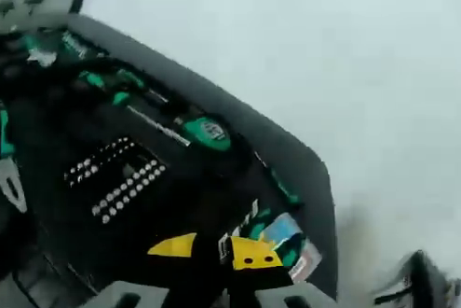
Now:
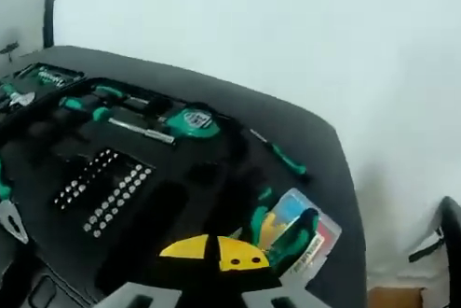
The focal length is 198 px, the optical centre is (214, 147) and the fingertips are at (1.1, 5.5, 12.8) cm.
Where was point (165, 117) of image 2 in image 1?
[182, 119]
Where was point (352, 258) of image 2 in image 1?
[328, 285]
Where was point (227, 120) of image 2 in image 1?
[238, 138]
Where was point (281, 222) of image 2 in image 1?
[272, 240]
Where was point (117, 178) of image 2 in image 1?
[131, 168]
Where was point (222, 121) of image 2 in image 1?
[233, 138]
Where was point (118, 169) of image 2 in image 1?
[133, 159]
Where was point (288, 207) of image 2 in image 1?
[279, 228]
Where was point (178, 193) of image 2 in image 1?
[188, 196]
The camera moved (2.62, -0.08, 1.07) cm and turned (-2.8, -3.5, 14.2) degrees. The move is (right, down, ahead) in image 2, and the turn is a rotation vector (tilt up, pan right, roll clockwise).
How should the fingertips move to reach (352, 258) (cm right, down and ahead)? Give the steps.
In image 1: (328, 285)
Lens distortion: too large to triangulate
Depth by eye ≈ 15.0 cm
Right of the camera ≈ 15.0 cm
Down from the camera ≈ 12.0 cm
Offset = (right, down, depth) - fingertips = (15.0, 12.0, 15.0) - (1.1, 5.5, 12.8) = (13.9, 6.5, 2.2) cm
If I closed now, would that point be between the fingertips? no
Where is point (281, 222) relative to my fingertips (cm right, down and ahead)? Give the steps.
In image 1: (272, 240)
Lens distortion: too large to triangulate
Depth by eye ≈ 15.7 cm
Right of the camera ≈ 5.9 cm
Down from the camera ≈ 6.6 cm
Offset = (right, down, depth) - fingertips = (5.9, 6.6, 15.7) - (1.1, 5.5, 12.8) = (4.8, 1.1, 2.9) cm
If I closed now, would that point be between the fingertips? no
